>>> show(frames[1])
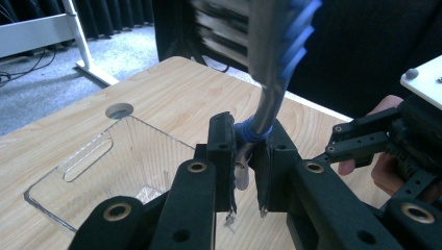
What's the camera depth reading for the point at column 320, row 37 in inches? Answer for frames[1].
roughly 44.1 inches

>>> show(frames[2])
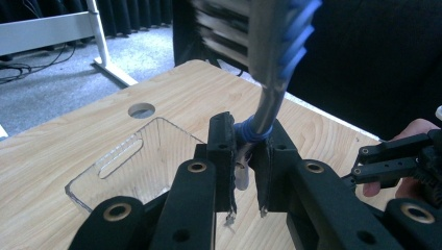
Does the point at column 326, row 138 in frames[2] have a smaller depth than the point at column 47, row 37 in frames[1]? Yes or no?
yes

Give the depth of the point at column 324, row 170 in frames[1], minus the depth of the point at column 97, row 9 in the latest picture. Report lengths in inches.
-55.7 inches

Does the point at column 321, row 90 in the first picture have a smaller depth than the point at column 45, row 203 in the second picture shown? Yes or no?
no

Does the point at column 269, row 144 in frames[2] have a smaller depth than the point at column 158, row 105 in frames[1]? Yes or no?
yes

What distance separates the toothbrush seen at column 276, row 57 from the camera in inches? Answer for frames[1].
roughly 2.3 inches

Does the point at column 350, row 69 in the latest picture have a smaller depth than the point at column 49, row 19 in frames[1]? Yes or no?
yes

